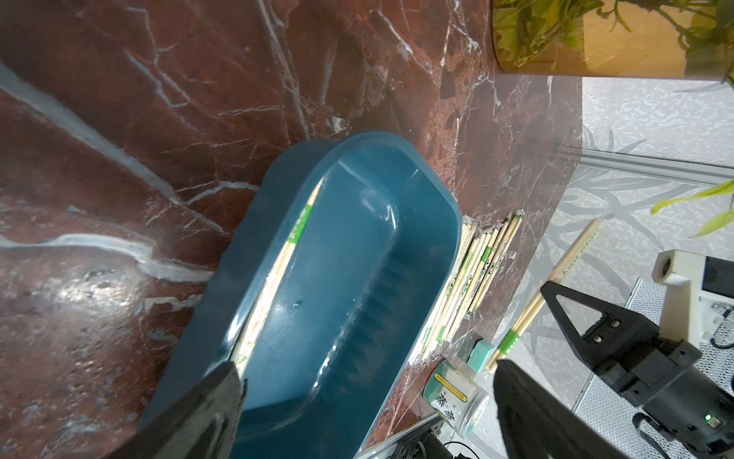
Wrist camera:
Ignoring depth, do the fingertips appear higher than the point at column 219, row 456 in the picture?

yes

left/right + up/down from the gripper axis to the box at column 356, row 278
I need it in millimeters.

left 8 millimeters, down 56 millimeters

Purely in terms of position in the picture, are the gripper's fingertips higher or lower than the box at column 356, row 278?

lower

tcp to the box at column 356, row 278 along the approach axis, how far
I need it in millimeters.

127 millimeters

